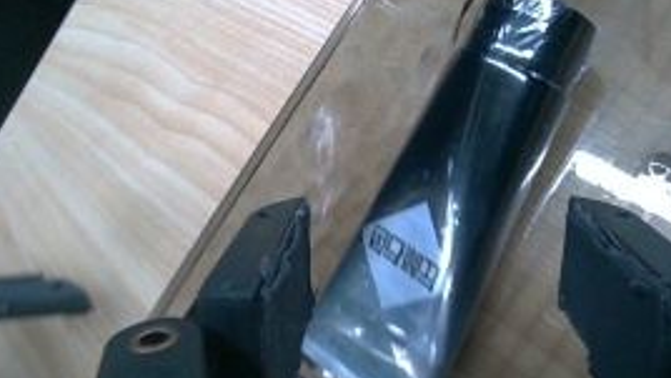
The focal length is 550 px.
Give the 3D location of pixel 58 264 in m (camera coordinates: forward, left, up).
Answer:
(0.298, 0.144, -0.040)

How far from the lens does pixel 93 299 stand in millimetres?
278

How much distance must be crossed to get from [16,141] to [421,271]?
0.930 feet

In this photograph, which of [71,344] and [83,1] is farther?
[83,1]

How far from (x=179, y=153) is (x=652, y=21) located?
0.209m

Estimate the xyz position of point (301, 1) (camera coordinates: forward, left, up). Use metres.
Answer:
(0.254, 0.015, 0.086)

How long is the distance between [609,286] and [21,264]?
318mm

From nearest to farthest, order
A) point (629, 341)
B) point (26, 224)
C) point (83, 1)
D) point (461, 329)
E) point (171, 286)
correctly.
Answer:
1. point (629, 341)
2. point (171, 286)
3. point (461, 329)
4. point (26, 224)
5. point (83, 1)

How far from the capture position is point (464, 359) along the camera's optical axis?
18.0cm

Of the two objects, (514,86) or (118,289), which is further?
(118,289)

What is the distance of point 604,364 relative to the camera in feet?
0.266

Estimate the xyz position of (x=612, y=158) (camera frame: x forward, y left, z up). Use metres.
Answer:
(0.171, -0.091, 0.010)

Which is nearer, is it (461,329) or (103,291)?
(461,329)

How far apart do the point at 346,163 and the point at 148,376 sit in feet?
0.417

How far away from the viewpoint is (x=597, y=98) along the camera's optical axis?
0.178 m

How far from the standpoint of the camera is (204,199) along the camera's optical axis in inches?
10.11

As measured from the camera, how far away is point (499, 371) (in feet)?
0.566

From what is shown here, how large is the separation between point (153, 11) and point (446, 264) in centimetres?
22.7

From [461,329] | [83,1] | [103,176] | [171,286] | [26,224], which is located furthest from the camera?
[83,1]

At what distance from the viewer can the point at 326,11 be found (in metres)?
0.245

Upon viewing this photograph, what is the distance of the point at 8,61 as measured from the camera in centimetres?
107.4

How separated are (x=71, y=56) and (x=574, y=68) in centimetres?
28.9

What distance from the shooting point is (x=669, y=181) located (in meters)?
0.161
